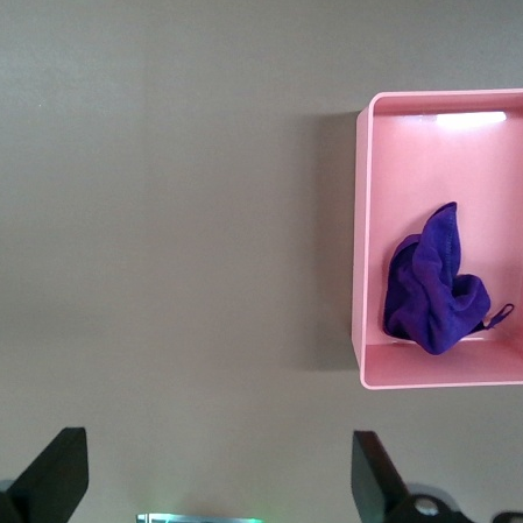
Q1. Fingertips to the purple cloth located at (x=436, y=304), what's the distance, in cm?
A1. 41.2

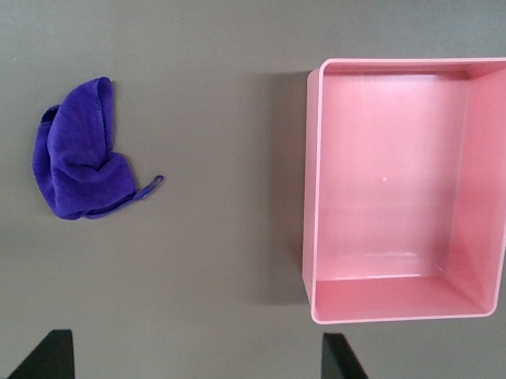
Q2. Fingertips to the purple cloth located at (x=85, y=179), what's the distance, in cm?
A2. 38.3

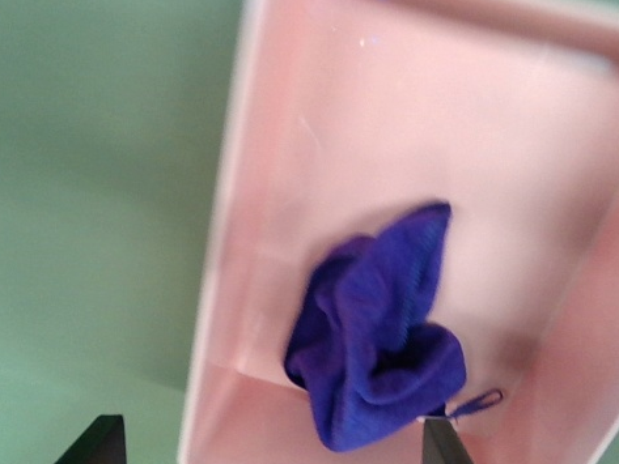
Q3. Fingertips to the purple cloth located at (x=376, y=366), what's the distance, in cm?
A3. 17.1

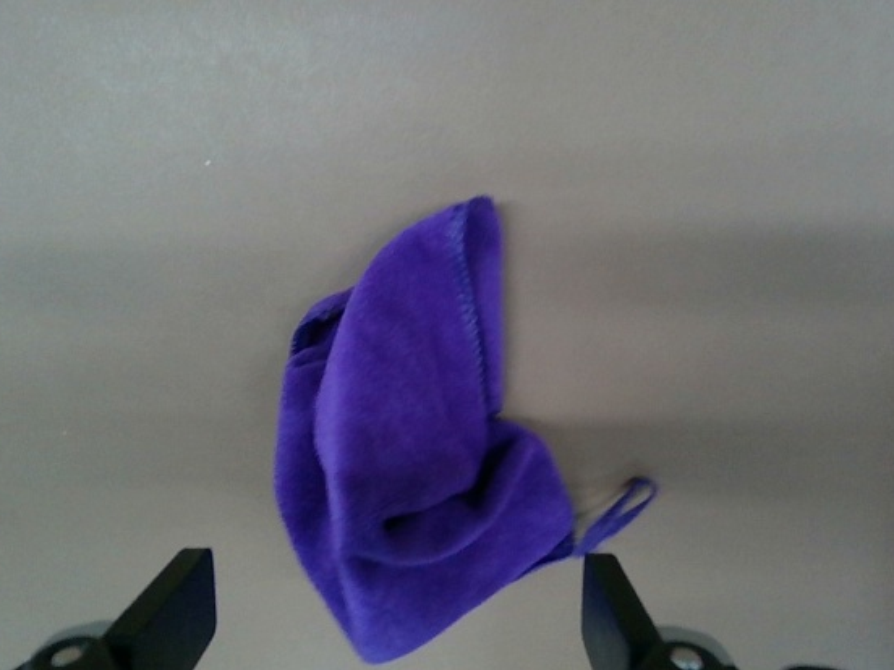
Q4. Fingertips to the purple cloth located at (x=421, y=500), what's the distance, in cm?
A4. 5.3

